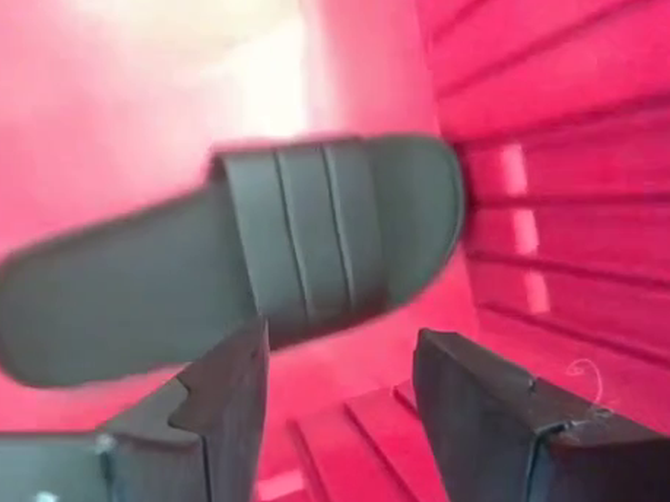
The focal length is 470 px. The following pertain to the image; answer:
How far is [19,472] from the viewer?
34mm

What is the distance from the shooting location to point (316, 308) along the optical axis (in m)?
0.237

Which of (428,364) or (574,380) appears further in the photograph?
(574,380)

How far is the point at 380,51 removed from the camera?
28.3 cm

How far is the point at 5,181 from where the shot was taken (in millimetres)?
235

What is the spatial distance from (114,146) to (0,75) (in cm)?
6.7

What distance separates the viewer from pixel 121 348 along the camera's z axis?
9.25 inches

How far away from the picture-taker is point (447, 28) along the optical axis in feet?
0.850

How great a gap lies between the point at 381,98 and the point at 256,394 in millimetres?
237

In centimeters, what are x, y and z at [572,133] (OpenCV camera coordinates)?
(9.7, -4.8, 20.1)

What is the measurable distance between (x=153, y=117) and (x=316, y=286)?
0.132 metres

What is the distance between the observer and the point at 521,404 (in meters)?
0.068

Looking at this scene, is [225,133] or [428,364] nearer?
[428,364]

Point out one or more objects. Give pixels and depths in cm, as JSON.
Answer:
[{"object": "slide", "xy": [221, 266], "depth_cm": 24.9}]

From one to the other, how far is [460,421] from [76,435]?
64mm

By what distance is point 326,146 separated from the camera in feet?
0.780

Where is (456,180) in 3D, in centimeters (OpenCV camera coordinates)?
(6.7, -3.9, 27.1)

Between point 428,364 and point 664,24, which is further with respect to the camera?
point 664,24
